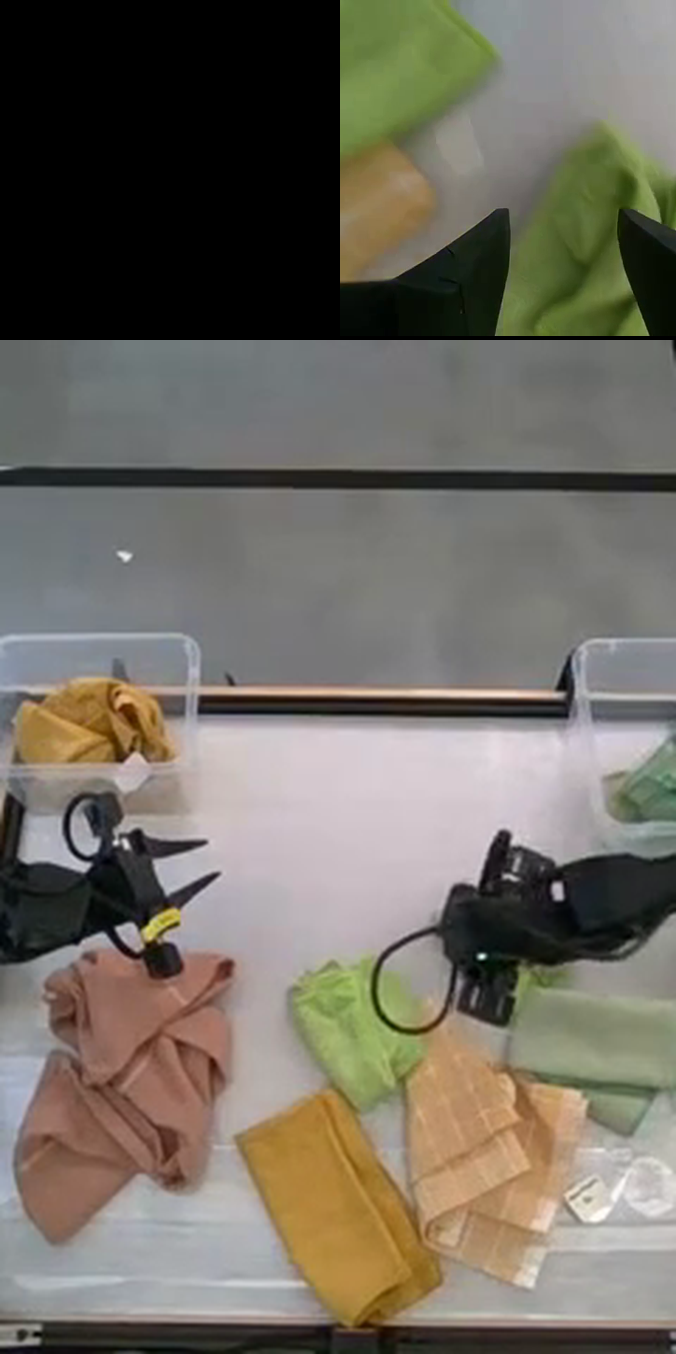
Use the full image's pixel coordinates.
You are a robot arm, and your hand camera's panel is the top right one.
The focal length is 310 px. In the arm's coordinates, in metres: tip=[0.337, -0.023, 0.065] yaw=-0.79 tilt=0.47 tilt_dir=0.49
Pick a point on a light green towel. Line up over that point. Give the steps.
Light green towel: pixel (608, 234)
Where the gripper would land: (542, 212)
Gap right in the picture: about 0.030 m
Gap up in the picture: about -0.011 m
Picture right, in the arm's axes = (cos(yaw), sin(yaw)) = (cos(-0.79), sin(-0.79)) = (0.704, -0.710)
Picture up, in the arm's axes = (-sin(yaw), cos(yaw)) = (0.710, 0.704)
Move = gap right * picture right + gap up * picture up = 0.030 * (0.704, -0.710) + (-0.011) * (0.710, 0.704) = (0.013, -0.029) m
New position = tip + move = (0.337, -0.023) + (0.013, -0.029) = (0.350, -0.052) m
Length of the move = sqrt(0.013^2 + (-0.029)^2) = 0.032 m
Already lined up (within 0.02 m)? 0.032 >= 0.02, so no
